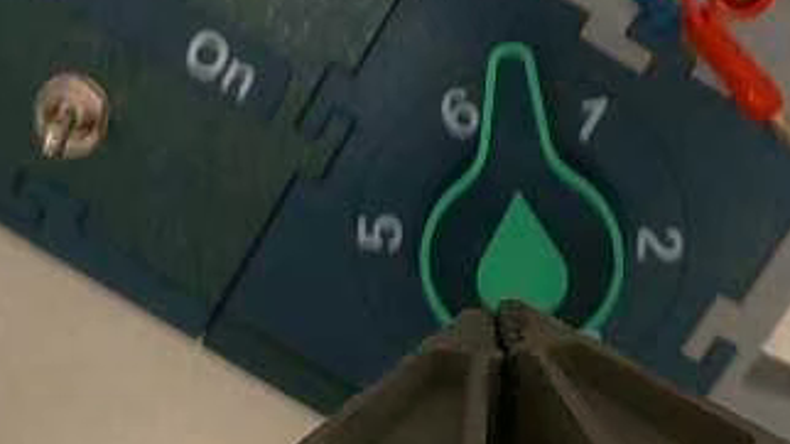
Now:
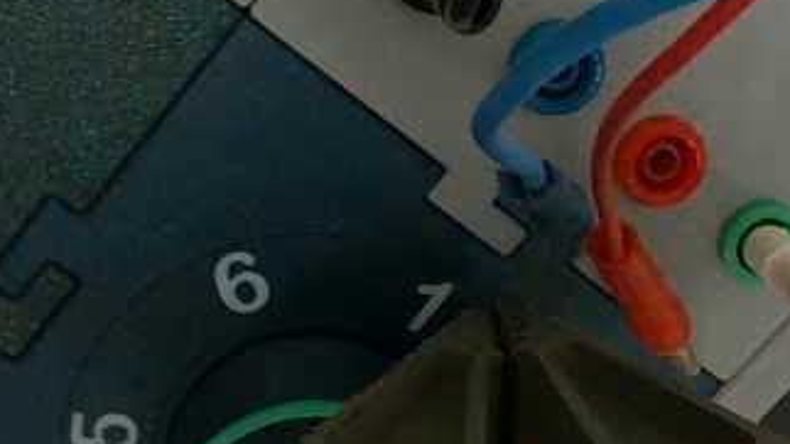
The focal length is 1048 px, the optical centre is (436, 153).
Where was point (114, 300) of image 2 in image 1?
[378, 132]
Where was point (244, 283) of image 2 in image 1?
[461, 111]
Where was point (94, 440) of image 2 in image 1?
[374, 237]
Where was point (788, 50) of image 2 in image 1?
out of view
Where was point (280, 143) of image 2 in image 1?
[474, 9]
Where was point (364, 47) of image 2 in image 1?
out of view
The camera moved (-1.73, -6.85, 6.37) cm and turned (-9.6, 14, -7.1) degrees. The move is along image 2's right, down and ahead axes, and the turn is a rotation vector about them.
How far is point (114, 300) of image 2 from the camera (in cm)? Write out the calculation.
Match in image 1: (378, 132)
Lens distortion: small
With the camera's turn undone = (378, 132) rotated by (9.6, -14, 7.1) degrees = (123, -76)
Parallax in y = -76 - 300 = -376 px
Pixels from centre = -76 - 153 = -229 px
Depth = (focal length × move down - pixels from centre × move ahead) / parallax = (1048 × (-6.85) - (-229) × 6.37) / (-376) = (-7178.8 - (-1458.73)) / (-376) = -5720.07 / (-376) = 15.2 cm
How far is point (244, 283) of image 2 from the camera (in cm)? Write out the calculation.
Match in image 1: (461, 111)
Lens distortion: small
With the camera's turn undone = (461, 111) rotated by (9.6, -14, 7.1) degrees = (216, -84)
Parallax in y = -84 - 283 = -367 px
Pixels from centre = -84 - 153 = -237 px
Depth = (focal length × move down - pixels from centre × move ahead) / parallax = (1048 × (-6.85) - (-237) × 6.37) / (-367) = (-7178.8 - (-1509.69)) / (-367) = -5669.11 / (-367) = 15.4 cm
